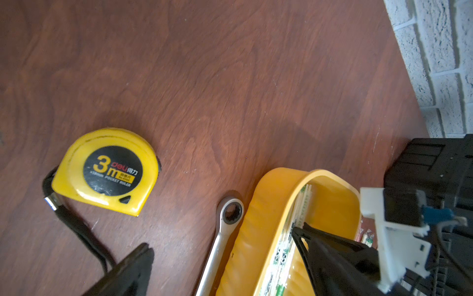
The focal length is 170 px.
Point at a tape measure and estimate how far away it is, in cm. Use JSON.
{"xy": [107, 172], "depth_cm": 11.5}
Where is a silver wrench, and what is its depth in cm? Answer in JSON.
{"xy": [230, 209], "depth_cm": 19.8}
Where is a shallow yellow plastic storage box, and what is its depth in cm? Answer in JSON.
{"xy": [334, 215], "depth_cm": 23.6}
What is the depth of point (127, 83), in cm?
13.4
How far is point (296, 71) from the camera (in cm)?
22.3
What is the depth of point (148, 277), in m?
0.089
